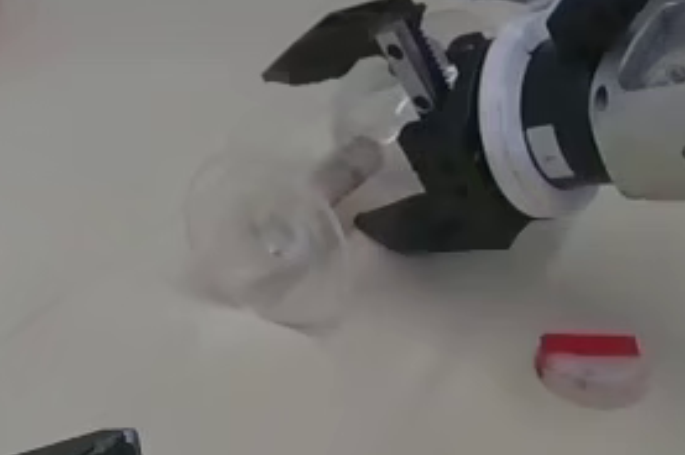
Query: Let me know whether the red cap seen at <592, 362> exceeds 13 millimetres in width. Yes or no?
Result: Yes.
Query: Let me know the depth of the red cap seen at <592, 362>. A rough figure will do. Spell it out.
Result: Three hundred twenty-seven millimetres.
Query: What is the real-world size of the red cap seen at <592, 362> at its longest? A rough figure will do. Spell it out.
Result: Thirty-seven millimetres.
